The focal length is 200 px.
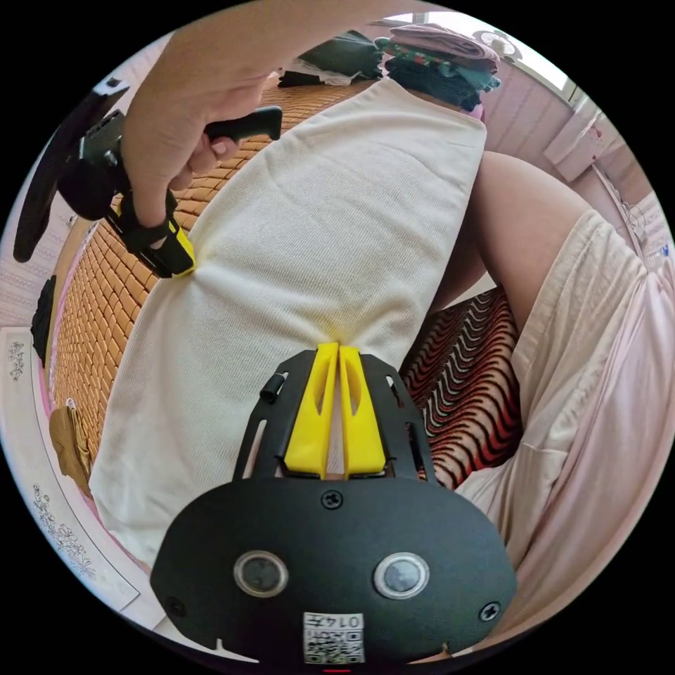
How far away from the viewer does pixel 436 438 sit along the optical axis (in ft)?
0.67
